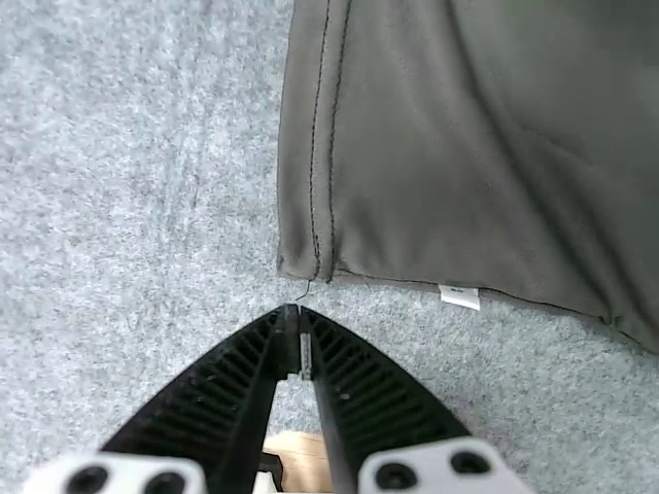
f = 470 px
Let me check the distance from the small white tag @ [458, 298] to the surface at [296, 427].
a: 92 mm
b: 163 mm
Answer:
a
Which is nearer to the camera, would you say: the surface at [346, 460] or the small white tag @ [458, 298]?
a: the surface at [346, 460]
b: the small white tag @ [458, 298]
Answer:
a
How far is the surface at [443, 40] from where the picture was taken?
a: 44 mm
b: 163 mm
c: 84 mm
Answer:
b
Is the surface at [115, 329] in front of the surface at [209, 44], as seen from the camera?
a: No
b: Yes
Answer:
a
What's the distance from my viewpoint to the surface at [296, 427]?
a: 209 mm
b: 319 mm
Answer:
a
Need the closer of the surface at [99, 62] and the surface at [18, 369] to the camera.
a: the surface at [18, 369]
b: the surface at [99, 62]
Answer:
b
